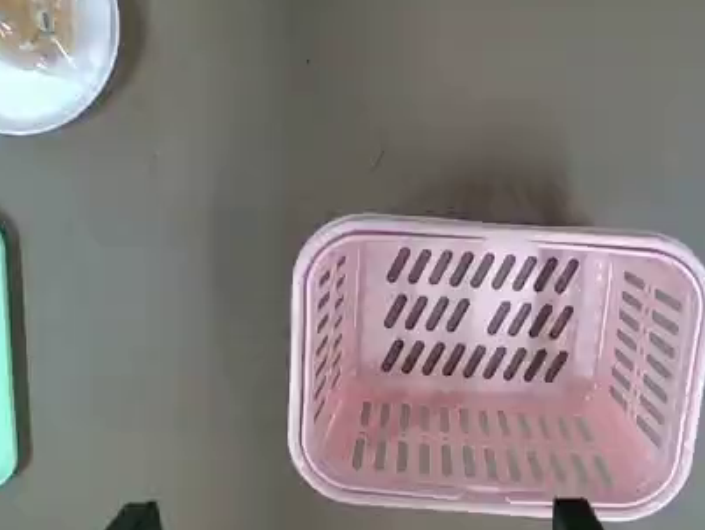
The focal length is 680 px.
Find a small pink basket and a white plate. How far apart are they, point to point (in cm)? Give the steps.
Small pink basket: pixel (500, 369), depth ≈ 60.9 cm
White plate: pixel (2, 97), depth ≈ 57.5 cm
Difference across the image ≈ 49.0 cm
Depth difference = 60.9 - 57.5 = 3.4 cm
Distance = √(difference across the image² + depth difference²) = √(49.0² + 3.4²) = 49.1 cm
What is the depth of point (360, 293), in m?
0.596
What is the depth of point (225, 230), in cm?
59.2
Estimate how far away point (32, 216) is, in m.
0.596
